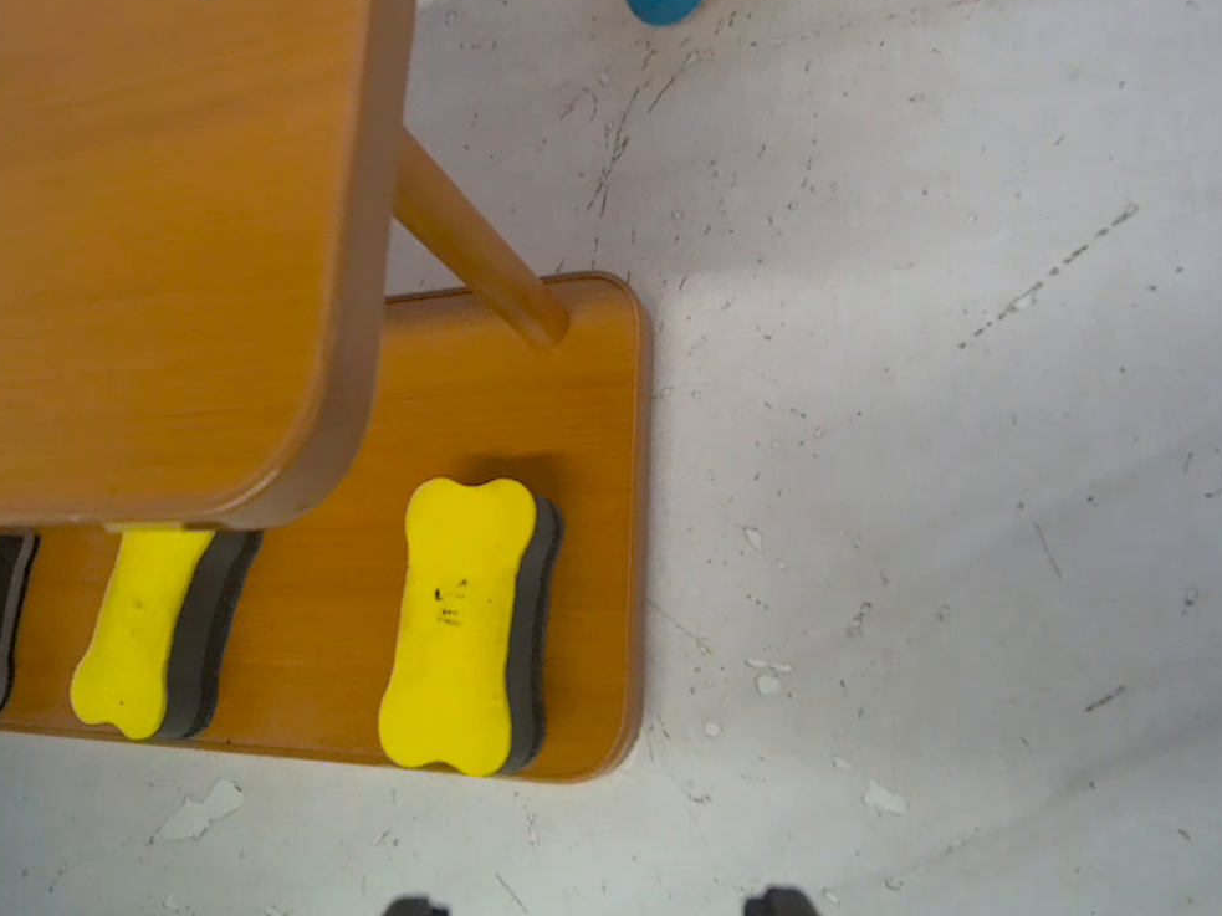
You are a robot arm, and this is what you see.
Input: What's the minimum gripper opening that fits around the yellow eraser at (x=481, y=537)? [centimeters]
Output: 3.8
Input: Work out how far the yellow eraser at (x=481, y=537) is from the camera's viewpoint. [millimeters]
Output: 222
